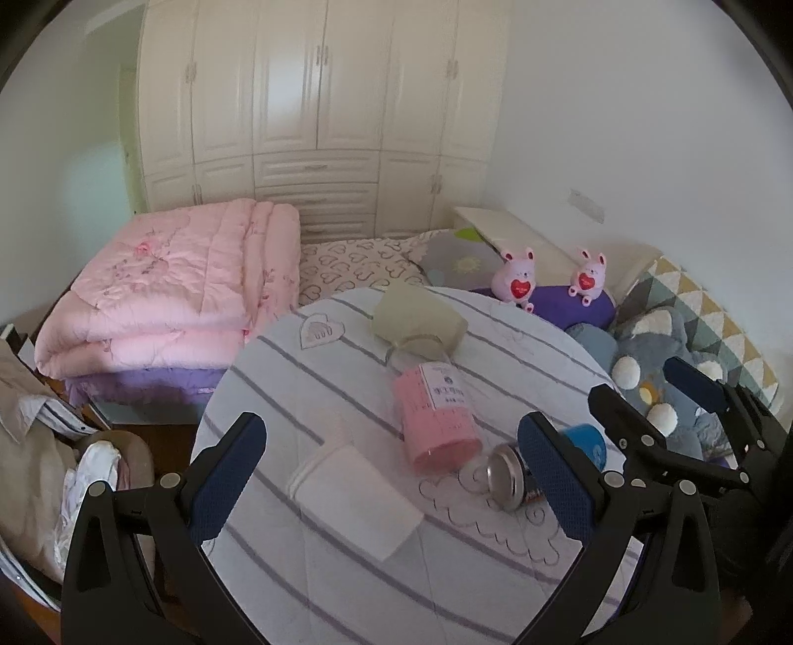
<question>If this were one lens of a stereo pair, which would show the larger disparity between left and right images: the white cup at (355, 499) or the grey-green cup at (419, 318)?
[A] the white cup [B] the grey-green cup</question>
<answer>A</answer>
<question>If something moved straight from the lens to each object at the same pace, which trip, to the white cup at (355, 499) or the grey-green cup at (419, 318), would be quicker?
[A] the grey-green cup [B] the white cup</question>
<answer>B</answer>
